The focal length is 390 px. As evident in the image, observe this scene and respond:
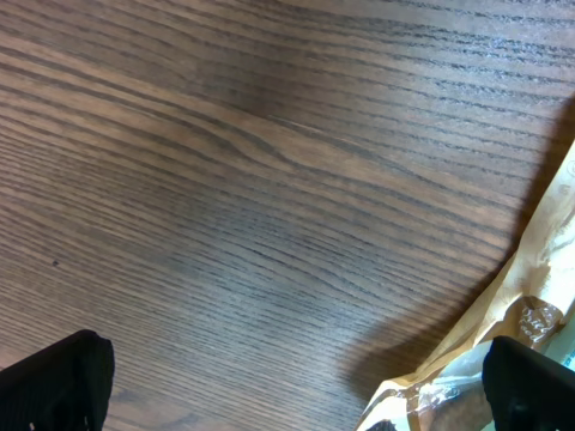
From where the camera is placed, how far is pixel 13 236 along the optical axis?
18.7cm

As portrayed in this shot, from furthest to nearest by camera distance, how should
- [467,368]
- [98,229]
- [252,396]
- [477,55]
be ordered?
1. [252,396]
2. [98,229]
3. [467,368]
4. [477,55]

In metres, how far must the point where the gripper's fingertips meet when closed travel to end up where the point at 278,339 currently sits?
0.094

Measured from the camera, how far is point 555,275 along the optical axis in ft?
0.465

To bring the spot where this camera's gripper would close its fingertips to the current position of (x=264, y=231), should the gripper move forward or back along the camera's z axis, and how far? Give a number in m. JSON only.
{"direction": "forward", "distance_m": 0.072}

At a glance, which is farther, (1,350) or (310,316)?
(1,350)

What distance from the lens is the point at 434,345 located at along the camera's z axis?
0.571ft

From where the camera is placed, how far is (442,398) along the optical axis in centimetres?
16.7

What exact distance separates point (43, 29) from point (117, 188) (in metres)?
0.067

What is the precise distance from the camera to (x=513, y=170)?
0.471 ft

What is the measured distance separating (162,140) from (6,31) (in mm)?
73

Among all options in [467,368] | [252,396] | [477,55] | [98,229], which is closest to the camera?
[477,55]

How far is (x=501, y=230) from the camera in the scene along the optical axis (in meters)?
0.152

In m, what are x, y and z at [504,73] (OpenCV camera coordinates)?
(0.075, -0.049, 0.133)

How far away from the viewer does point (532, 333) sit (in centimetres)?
13.9

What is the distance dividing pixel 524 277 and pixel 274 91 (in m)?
0.123

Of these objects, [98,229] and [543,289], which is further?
[98,229]

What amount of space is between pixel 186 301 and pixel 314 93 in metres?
0.111

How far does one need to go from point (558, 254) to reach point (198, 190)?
0.474 ft

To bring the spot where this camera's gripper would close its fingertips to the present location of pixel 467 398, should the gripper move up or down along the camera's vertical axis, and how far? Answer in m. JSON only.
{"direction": "down", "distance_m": 0.045}

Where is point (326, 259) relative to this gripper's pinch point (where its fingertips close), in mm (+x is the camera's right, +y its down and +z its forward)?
(16, -15, 72)

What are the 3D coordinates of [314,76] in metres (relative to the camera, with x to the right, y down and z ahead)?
(0.010, -0.051, 0.143)

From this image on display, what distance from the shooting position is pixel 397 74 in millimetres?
138

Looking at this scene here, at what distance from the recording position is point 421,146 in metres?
0.145

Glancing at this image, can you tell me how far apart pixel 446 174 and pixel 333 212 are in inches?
1.80

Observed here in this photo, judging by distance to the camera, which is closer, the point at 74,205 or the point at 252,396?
the point at 74,205

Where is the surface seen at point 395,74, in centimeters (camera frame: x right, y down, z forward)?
(3.9, -5.0, 13.8)
